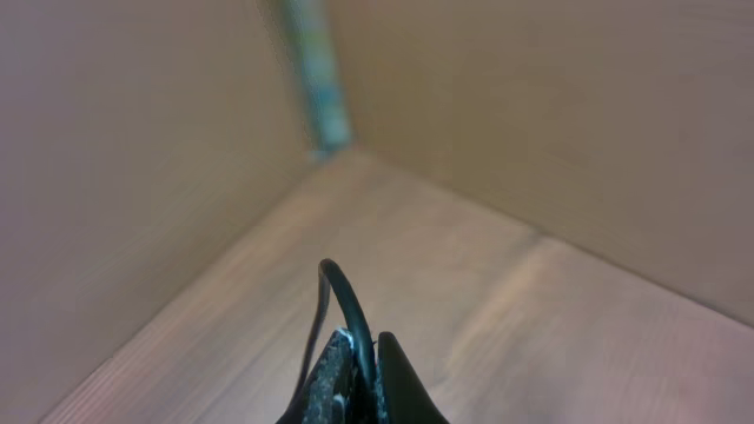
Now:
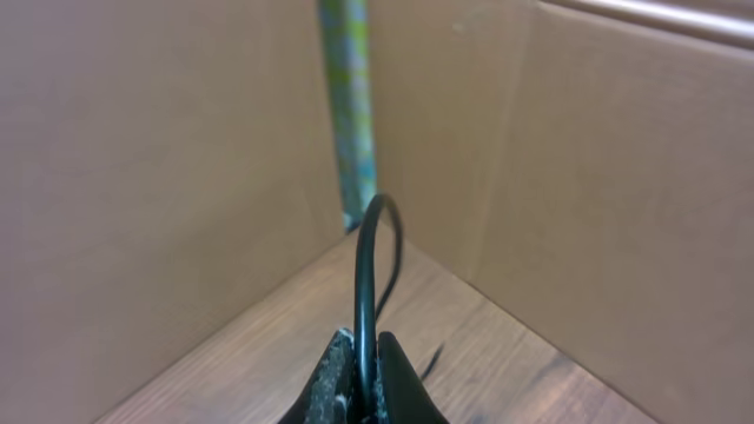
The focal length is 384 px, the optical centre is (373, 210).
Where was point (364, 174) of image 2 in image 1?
[324, 100]
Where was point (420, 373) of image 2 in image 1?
[404, 271]
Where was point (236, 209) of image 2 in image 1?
[199, 136]
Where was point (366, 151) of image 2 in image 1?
[324, 74]
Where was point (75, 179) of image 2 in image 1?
[24, 102]
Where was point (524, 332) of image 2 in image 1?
[497, 220]
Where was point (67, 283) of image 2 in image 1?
[40, 217]
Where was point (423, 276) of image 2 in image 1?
[396, 188]
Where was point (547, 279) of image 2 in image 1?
[509, 159]
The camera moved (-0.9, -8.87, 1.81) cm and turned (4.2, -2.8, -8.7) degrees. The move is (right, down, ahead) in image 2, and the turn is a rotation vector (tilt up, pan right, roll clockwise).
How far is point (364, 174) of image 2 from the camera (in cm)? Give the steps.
Match in image 1: (324, 100)
Lens distortion: small
With the camera's turn undone = (324, 100) rotated by (-4.2, 2.8, 8.7) degrees = (358, 126)
Disparity in y = 126 − 174 = -48 px
Pixels from centre = 126 − 210 = -84 px
Depth = (focal length × move down − pixels from centre × move ahead) ÷ disparity = (384 × (-8.87) − (-84) × 1.81) ÷ (-48) = (-3406.08 − (-152.04)) ÷ (-48) = -3254.04 ÷ (-48) = 67.8 cm
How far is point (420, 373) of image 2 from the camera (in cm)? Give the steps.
Match in image 1: (404, 271)
Lens distortion: small
With the camera's turn undone = (404, 271) rotated by (-4.2, 2.8, 8.7) degrees = (412, 306)
Disparity in y = 306 − 373 = -67 px
Pixels from centre = 306 − 210 = 96 px
Depth = (focal length × move down − pixels from centre × move ahead) ÷ disparity = (384 × (-8.87) − 96 × 1.81) ÷ (-67) = (-3406.08 − 173.76) ÷ (-67) = -3579.84 ÷ (-67) = 53.4 cm
